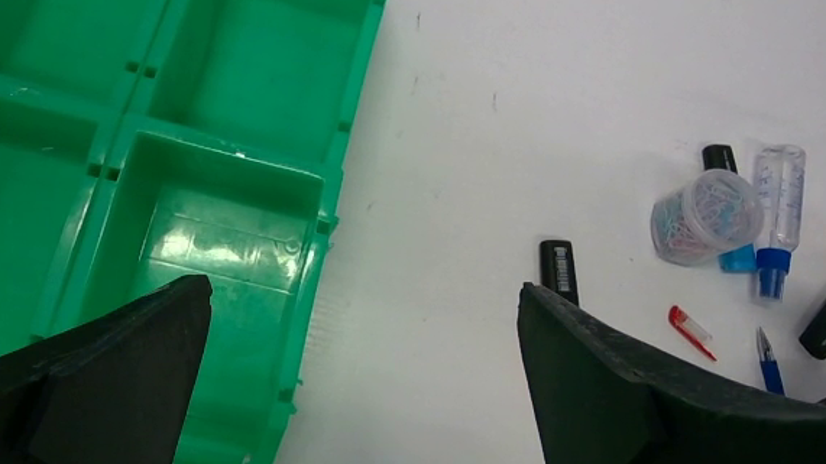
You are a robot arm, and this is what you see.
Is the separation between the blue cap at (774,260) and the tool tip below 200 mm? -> no
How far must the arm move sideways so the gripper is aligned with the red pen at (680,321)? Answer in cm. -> Best guess: 22.9 cm right.
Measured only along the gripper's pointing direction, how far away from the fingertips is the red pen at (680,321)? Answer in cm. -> The red pen at (680,321): 13.6 cm.
